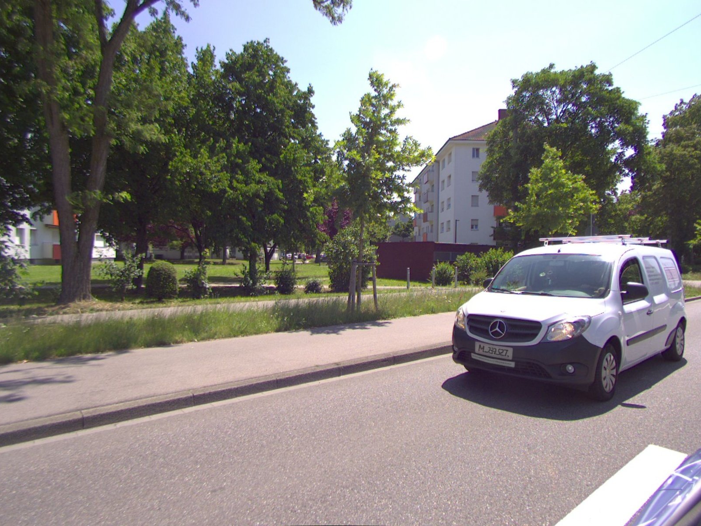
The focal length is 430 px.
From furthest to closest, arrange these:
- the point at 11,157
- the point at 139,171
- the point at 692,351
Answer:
the point at 139,171 > the point at 11,157 > the point at 692,351

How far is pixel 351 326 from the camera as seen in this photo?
8.52 m

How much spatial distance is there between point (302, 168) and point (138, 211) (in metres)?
6.49

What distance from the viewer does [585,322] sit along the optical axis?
187 inches

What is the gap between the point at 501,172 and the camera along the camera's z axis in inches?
1118

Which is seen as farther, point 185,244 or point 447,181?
point 447,181

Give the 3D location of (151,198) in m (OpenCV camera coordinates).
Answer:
(-9.05, -2.83, 19.48)

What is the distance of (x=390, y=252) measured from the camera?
28.2 metres

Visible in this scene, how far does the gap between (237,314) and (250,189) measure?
24.6 ft

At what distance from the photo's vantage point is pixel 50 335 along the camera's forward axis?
6.29 meters

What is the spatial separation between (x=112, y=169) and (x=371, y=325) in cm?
1193

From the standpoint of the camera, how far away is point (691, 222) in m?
42.0

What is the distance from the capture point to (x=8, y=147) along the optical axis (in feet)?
45.1

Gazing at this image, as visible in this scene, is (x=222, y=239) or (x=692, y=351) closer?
(x=692, y=351)

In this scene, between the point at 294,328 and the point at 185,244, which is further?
the point at 185,244

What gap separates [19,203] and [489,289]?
56.9 feet

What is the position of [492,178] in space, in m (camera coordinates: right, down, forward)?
(9.55, -5.49, 29.65)

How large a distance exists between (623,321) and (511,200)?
28.8 metres

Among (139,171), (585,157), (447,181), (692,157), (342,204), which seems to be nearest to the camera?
(342,204)

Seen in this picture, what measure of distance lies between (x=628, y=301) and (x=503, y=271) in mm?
1566

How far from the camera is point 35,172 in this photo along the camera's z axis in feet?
43.3

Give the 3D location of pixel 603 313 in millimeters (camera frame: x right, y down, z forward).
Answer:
(2752, 525, 4828)

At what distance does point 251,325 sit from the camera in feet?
25.9
